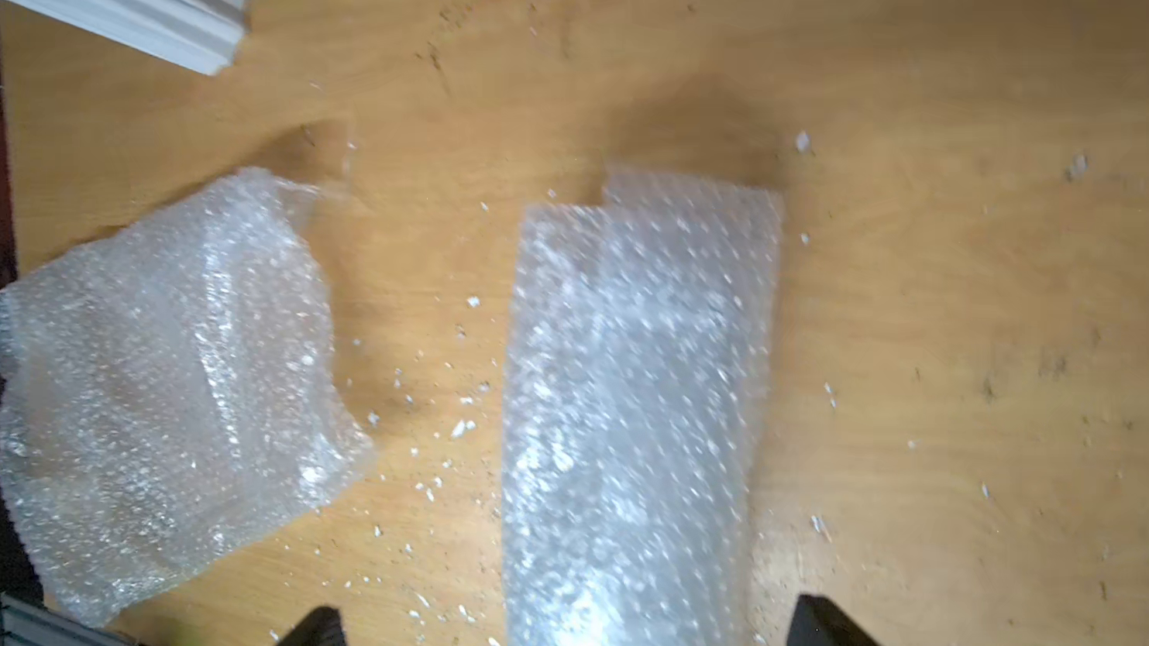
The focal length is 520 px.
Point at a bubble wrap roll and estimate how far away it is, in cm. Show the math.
Pixel: (646, 279)
Edges: (504, 481), (745, 501)
Size in the image = sqrt((745 - 504)**2 + (501 - 481)**2) = 242 px
Actual size ~ 10.0 cm
Depth = focal length * actual size / size in the image = 520 * 10.0 / 242 = 21.5 cm
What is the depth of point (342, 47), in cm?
36.5
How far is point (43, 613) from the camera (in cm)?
57.2
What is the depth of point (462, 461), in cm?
35.0
